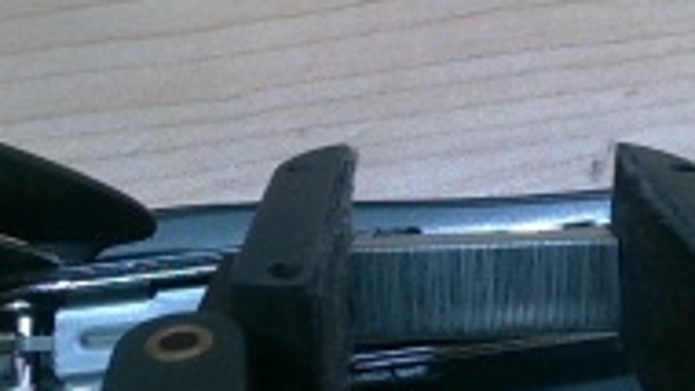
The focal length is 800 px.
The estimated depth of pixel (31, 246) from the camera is 4.4 inches.
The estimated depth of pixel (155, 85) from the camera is 6.6 inches.
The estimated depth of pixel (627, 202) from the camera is 3.7 inches.
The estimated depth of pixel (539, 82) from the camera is 6.6 inches.
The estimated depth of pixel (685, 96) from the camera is 6.5 inches.
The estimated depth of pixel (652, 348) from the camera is 3.5 inches.
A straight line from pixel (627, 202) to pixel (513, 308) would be 0.7 inches long.
